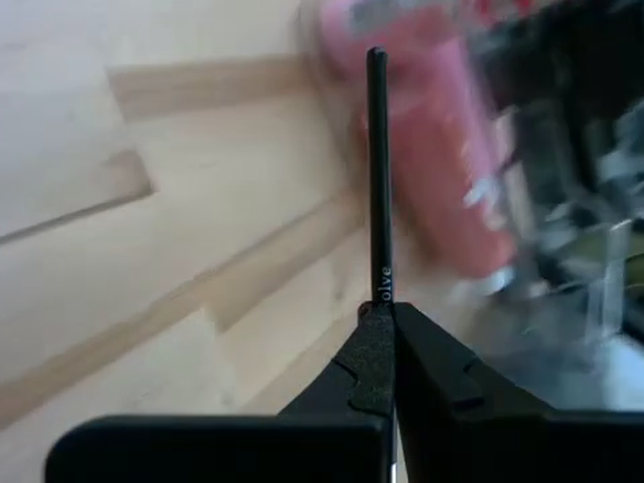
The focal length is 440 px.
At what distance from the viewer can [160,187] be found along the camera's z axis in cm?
15.6

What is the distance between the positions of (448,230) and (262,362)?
0.494 ft

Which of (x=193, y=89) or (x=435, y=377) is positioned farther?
(x=193, y=89)

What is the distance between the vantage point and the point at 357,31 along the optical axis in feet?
0.720

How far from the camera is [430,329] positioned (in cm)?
8.9

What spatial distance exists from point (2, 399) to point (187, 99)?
0.371 ft

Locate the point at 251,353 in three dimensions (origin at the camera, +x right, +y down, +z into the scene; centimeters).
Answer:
(-2.8, 4.5, 17.7)

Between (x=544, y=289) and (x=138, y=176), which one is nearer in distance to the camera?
(x=138, y=176)

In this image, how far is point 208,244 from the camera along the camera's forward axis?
0.553 ft

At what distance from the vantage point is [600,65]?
286 millimetres

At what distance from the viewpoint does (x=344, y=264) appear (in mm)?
232

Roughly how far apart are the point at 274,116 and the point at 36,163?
0.104 meters

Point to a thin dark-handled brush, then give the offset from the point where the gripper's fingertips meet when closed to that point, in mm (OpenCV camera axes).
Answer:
(379, 175), offset (-2, -36, -2)

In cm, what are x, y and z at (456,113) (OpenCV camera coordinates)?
(7.4, -7.0, 23.4)

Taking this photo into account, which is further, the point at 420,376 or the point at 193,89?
the point at 193,89

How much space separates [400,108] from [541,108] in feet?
0.564

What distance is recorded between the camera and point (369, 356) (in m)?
0.076

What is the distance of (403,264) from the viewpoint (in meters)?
0.276
